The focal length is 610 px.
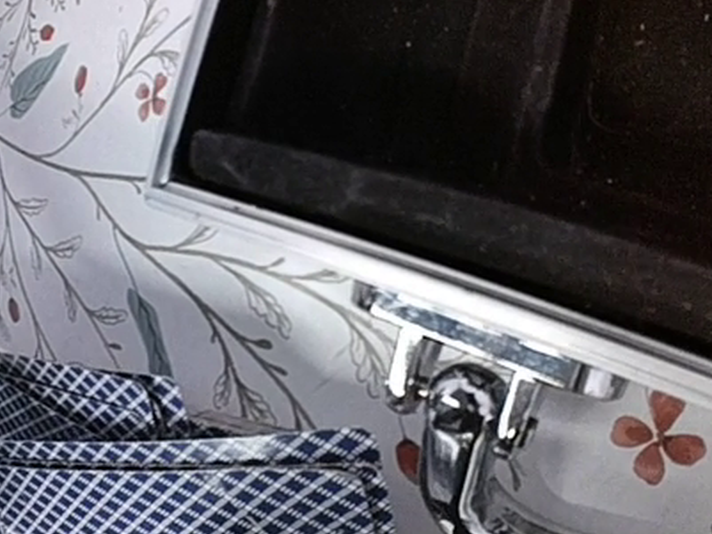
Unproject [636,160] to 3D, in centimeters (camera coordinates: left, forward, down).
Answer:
(-4.1, 8.2, -1.6)

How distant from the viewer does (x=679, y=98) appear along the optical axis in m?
0.08

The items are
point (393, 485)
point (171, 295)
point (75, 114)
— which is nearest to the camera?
point (393, 485)

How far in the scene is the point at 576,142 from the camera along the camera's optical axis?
84 millimetres

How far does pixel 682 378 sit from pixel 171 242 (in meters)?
0.11

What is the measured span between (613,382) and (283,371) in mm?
69

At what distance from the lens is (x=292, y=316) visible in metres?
0.12

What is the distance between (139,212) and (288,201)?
0.07 meters

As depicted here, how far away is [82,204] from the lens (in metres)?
0.15

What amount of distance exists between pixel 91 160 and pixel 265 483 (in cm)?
9.9

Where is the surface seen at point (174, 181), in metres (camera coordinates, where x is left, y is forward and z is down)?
(0.027, 0.087, -0.013)

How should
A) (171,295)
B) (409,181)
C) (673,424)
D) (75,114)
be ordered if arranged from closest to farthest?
(409,181), (673,424), (171,295), (75,114)

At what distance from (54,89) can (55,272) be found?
0.06 metres

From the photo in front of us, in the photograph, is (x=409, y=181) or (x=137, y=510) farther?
(x=137, y=510)

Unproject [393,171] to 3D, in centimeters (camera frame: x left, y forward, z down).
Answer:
(-0.4, 6.5, -1.0)

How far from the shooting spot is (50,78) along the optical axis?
6.29 inches

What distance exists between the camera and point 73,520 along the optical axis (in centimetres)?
10.2

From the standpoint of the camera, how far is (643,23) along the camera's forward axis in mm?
81

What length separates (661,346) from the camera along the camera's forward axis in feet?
0.18

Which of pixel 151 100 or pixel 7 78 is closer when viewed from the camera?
pixel 151 100

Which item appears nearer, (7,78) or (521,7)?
(521,7)

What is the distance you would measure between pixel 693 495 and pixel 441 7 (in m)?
0.09

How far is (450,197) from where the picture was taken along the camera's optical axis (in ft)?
0.20
